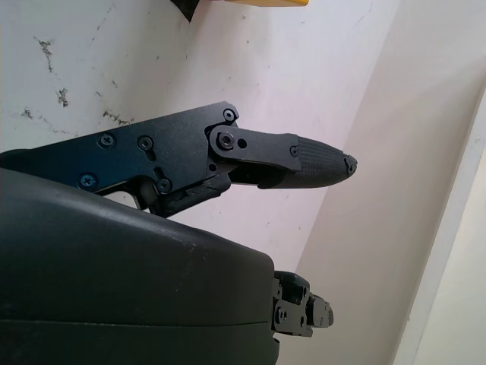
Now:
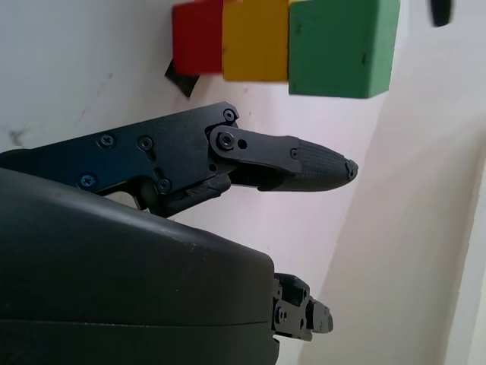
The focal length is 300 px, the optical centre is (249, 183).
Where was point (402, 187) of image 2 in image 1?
[394, 128]
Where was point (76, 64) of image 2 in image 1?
out of view
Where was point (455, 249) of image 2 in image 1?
[436, 186]
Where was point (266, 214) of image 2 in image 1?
hidden
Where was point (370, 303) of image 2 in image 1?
[354, 233]
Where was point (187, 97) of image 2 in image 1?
[189, 22]
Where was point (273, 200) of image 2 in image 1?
[268, 130]
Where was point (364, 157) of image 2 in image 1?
[362, 98]
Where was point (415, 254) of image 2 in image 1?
[400, 190]
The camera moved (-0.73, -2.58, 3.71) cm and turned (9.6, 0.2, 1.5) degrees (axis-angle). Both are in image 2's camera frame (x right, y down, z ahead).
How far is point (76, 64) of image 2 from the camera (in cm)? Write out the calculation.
Match in image 1: out of view, so can't triangulate
Depth ≈ 16.8 cm
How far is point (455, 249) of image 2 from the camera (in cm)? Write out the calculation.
Match in image 1: (436, 186)
Lens distortion: small
Without the rotation = (436, 186) rotated by (-9.6, -0.2, -1.5) degrees = (438, 232)
Shift in x = 438 - 455 = -17 px
Pixels from centre = 438 - 249 = 189 px
Depth = (focal length * move right - pixels from centre * move ahead) / shift = (300 * (-0.73) - 189 * 3.71) / (-17) = (-219 - 701.19) / (-17) = -920.19 / (-17) = 54.1 cm
